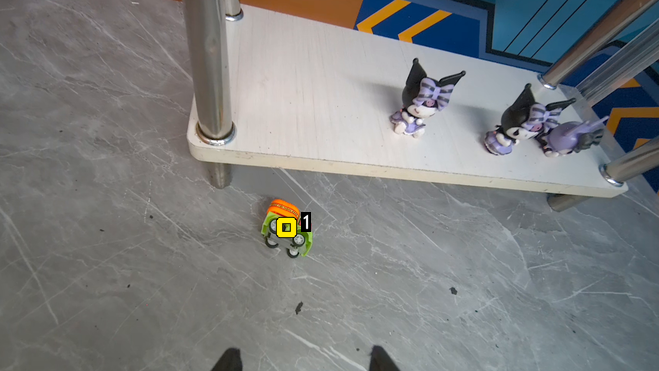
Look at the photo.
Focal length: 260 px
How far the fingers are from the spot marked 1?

14 centimeters

